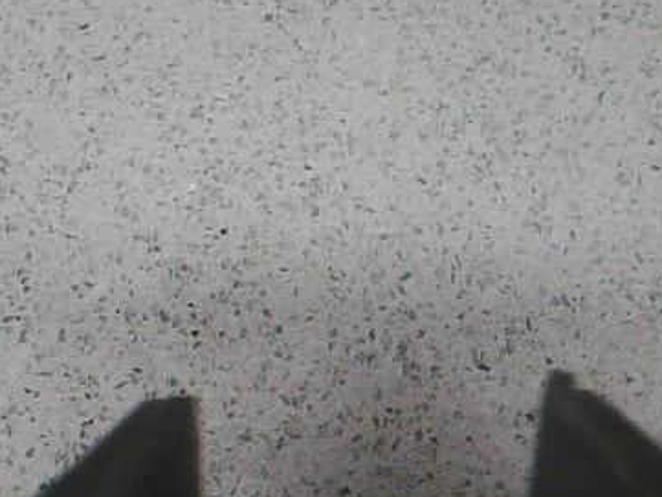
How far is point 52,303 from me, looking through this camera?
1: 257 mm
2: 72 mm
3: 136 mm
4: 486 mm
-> 1
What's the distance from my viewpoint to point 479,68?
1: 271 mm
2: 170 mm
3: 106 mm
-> 1
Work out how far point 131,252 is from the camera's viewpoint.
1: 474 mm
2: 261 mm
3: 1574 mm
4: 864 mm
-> 2
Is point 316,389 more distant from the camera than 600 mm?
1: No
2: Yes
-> 1
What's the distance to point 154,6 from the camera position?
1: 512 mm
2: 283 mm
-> 2
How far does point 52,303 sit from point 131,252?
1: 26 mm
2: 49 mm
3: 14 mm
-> 1
